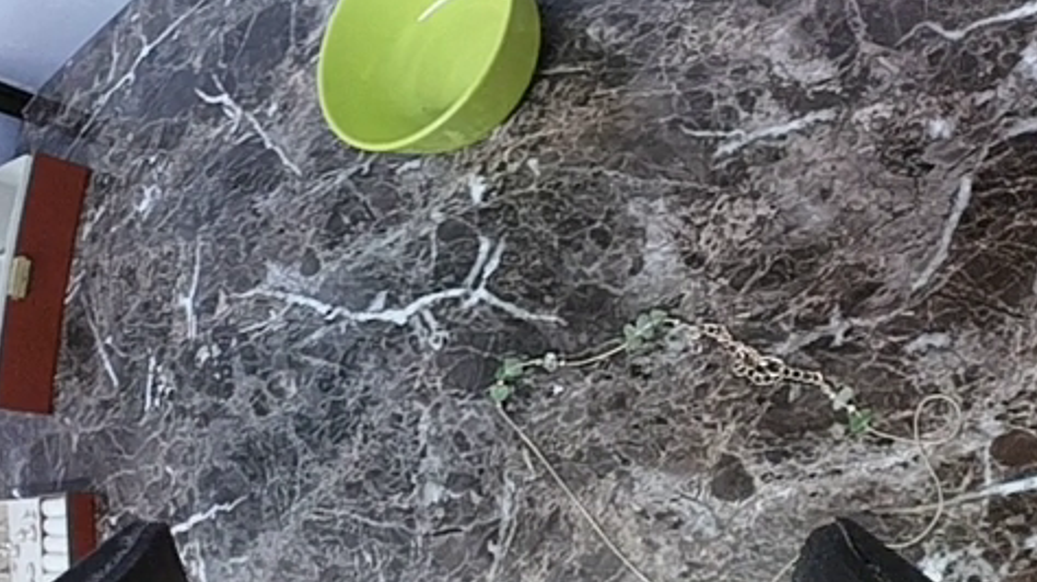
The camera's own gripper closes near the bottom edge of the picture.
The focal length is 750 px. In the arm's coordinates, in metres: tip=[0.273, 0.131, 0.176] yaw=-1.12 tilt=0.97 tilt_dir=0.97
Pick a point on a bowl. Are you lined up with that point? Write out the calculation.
Bowl: pixel (432, 40)
Where the gripper would land if lowered straight down: (790, 492)
Gap right in the image ~ -0.145 m
Gap up in the image ~ 0.211 m
Image right, in the arm's axes = (cos(yaw), sin(yaw)) = (cos(-1.12), sin(-1.12)) = (0.436, -0.900)
Image up, in the arm's axes = (-sin(yaw), cos(yaw)) = (0.900, 0.436)
Move = gap right * image right + gap up * image up = -0.145 * (0.436, -0.900) + 0.211 * (0.900, 0.436) = (0.127, 0.222) m
Target = tip + move = (0.273, 0.131) + (0.127, 0.222) = (0.400, 0.353) m
Distance to move = sqrt(0.127**2 + 0.222**2) = 0.256 m
Lined up (within 0.02 m)? 0.256 >= 0.02, so no
